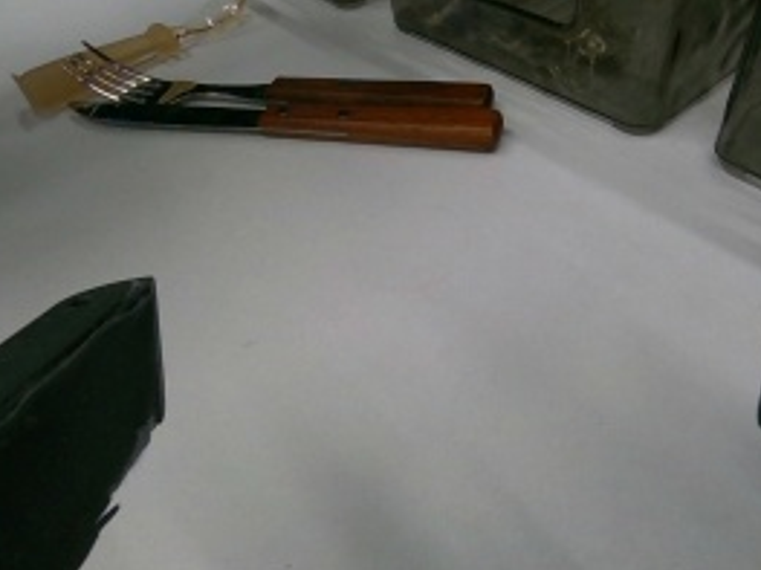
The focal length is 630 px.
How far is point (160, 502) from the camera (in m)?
0.155
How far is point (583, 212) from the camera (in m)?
0.205
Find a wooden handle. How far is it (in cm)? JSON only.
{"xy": [423, 128], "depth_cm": 23.5}
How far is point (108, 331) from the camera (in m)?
0.072
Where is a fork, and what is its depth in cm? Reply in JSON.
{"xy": [105, 73], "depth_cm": 30.5}
